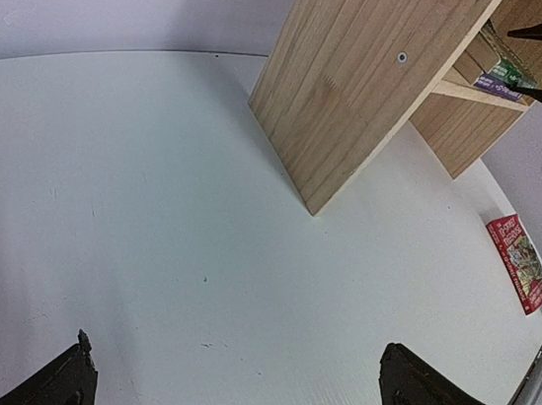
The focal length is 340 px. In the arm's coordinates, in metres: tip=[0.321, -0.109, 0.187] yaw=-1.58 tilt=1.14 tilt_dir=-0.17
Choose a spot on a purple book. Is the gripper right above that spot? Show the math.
Purple book: pixel (488, 83)
Where the gripper would land: (163, 397)
Offset right in the picture ~ 0.267 m
Offset up in the picture ~ 0.254 m
Picture right, in the arm's axes = (cos(yaw), sin(yaw)) = (cos(-1.58), sin(-1.58)) = (-0.009, -1.000)
Picture up, in the arm's axes = (-sin(yaw), cos(yaw)) = (1.000, -0.009)
Move = offset right * picture right + offset up * picture up = 0.267 * (-0.009, -1.000) + 0.254 * (1.000, -0.009) = (0.252, -0.269) m
New position = tip + move = (0.321, -0.109) + (0.252, -0.269) = (0.573, -0.378) m
Length of the move = sqrt(0.252**2 + (-0.269)**2) = 0.369 m
Lined up (within 0.02 m)? 0.369 >= 0.02, so no
